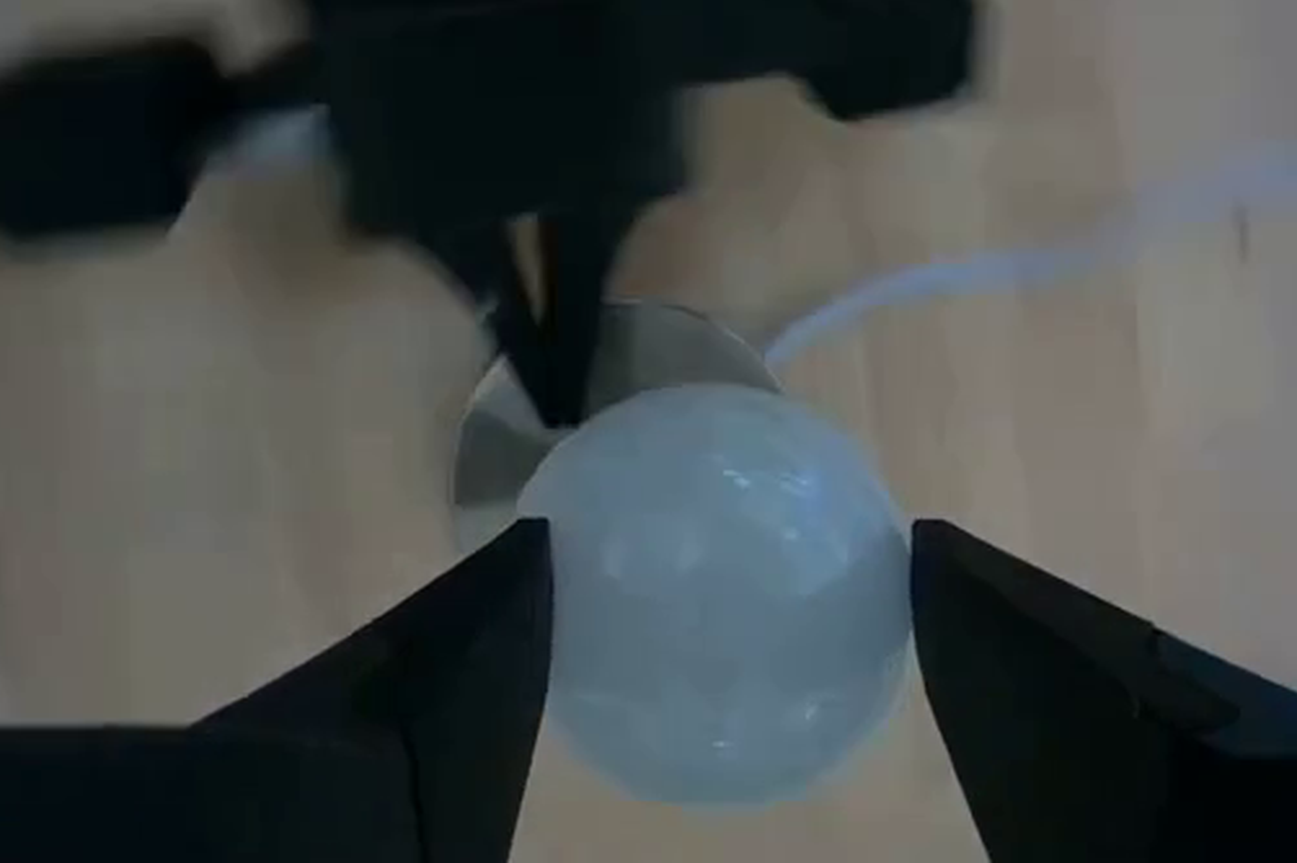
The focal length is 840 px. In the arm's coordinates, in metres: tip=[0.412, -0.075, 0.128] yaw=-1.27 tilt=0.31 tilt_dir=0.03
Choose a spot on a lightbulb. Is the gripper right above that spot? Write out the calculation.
Lightbulb: at (729, 536)
Going straight down, the gripper lands at: (730, 541)
Offset right in the picture ≈ -0.001 m
Offset up in the picture ≈ 0.001 m
Picture right, in the arm's axes = (cos(yaw), sin(yaw)) = (cos(-1.27), sin(-1.27)) = (0.296, -0.955)
Picture up, in the arm's axes = (-sin(yaw), cos(yaw)) = (0.955, 0.296)
Move = offset right × picture right + offset up × picture up = -0.001 × (0.296, -0.955) + 0.001 × (0.955, 0.296) = (0.001, 0.001) m
New position = tip + move = (0.412, -0.075) + (0.001, 0.001) = (0.413, -0.074) m
Length of the move = √(0.001² + 0.001²) = 0.001 m
Lined up (within 0.02 m)? 0.001 < 0.02, so yes
